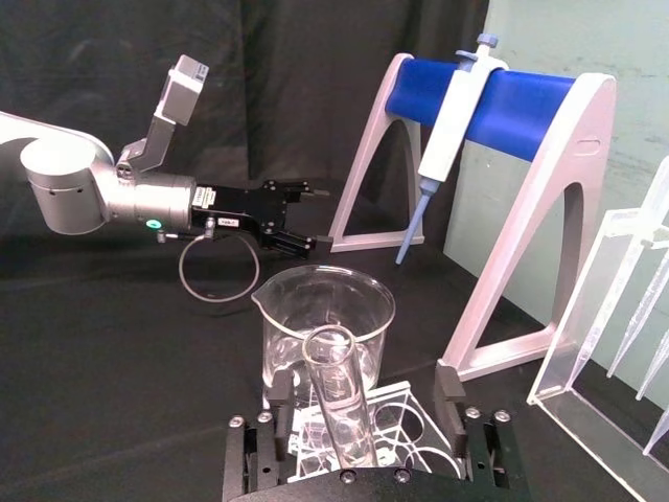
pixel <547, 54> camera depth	74.9 centimeters
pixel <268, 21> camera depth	75.6 centimeters
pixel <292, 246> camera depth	42.7 centimeters
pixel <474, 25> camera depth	75.1 centimeters
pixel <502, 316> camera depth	50.6 centimeters
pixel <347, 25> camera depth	78.8 centimeters
